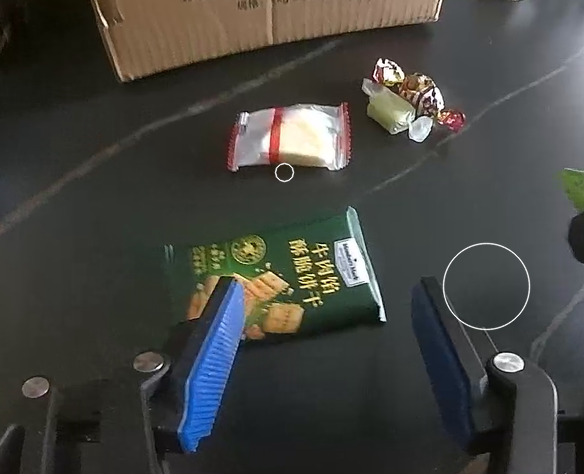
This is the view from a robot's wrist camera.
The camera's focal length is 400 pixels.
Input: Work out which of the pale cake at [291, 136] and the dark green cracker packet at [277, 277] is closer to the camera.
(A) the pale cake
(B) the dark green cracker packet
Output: B
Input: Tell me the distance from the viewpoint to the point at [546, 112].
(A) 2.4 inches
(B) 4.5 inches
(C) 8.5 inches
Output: C
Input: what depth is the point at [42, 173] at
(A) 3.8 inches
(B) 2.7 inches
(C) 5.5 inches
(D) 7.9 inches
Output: D
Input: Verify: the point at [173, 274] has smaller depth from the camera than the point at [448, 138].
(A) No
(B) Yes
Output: B
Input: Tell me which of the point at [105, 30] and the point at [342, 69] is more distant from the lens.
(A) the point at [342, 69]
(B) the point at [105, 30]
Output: A
